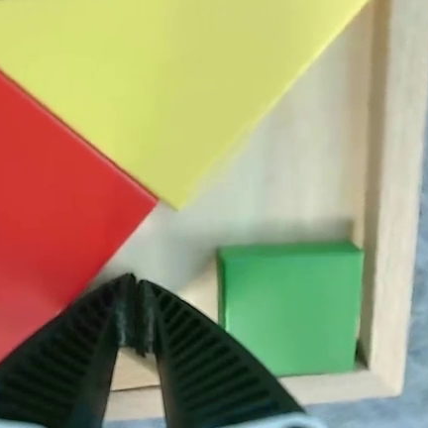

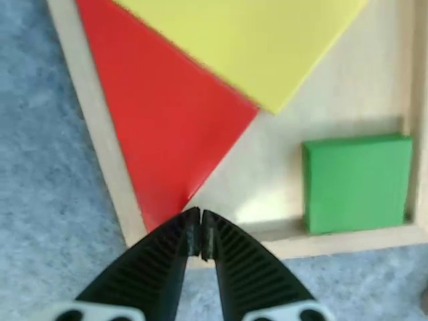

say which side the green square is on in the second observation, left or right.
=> right
